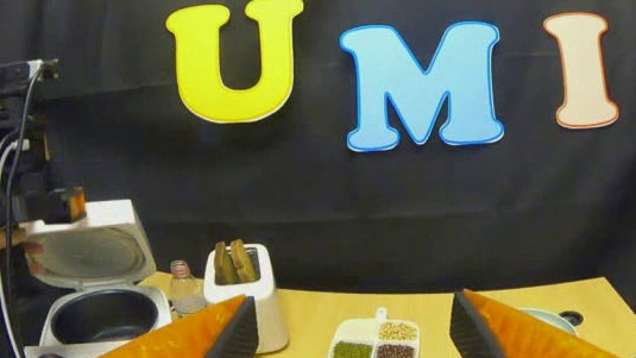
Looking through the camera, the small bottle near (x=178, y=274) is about 65.7 centimetres away.
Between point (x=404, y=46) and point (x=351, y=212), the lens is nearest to point (x=404, y=46).
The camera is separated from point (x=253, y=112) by 78.9 centimetres.
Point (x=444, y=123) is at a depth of 73.2 centimetres.
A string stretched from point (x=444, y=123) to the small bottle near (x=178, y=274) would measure 61.3 centimetres.
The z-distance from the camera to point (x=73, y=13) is 74.7 centimetres.
